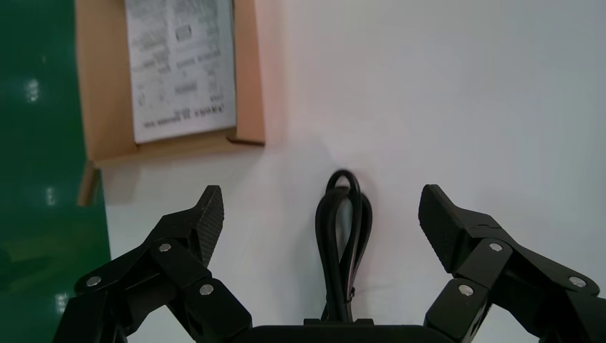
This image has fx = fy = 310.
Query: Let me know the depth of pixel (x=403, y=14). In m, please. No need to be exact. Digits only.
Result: 0.25
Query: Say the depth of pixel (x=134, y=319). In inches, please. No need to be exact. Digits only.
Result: 4
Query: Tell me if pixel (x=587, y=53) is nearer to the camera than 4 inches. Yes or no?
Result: No
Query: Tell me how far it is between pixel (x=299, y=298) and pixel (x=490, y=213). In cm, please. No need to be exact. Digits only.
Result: 18
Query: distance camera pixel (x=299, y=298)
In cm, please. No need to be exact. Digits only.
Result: 29
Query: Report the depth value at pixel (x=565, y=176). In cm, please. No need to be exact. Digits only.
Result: 21
